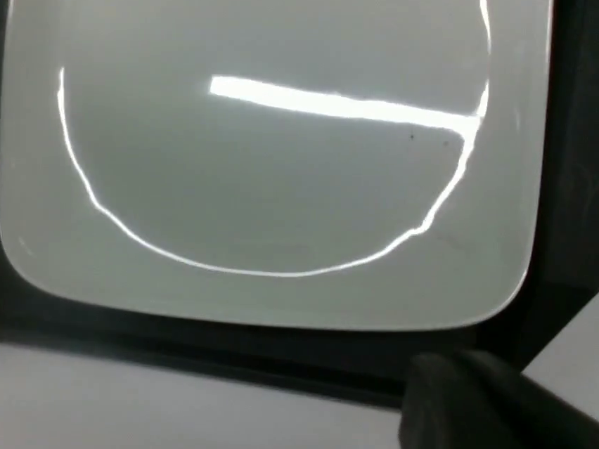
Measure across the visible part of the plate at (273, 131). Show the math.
Physical span ≈ 25.2 cm
Edge pixels: (1, 151), (541, 151)
Span in pixels = 541 - 1 = 540 px
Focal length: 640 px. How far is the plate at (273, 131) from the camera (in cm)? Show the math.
Depth = focal length · physical span / span in pixels = 640 · 25.2 / 540 = 29.9 cm
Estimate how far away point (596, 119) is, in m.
0.281
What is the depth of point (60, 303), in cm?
30.3
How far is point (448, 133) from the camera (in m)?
0.298
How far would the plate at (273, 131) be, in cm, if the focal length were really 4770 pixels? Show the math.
Depth = focal length · physical span / span in pixels = 4770 · 25.2 / 540 = 222.6 cm
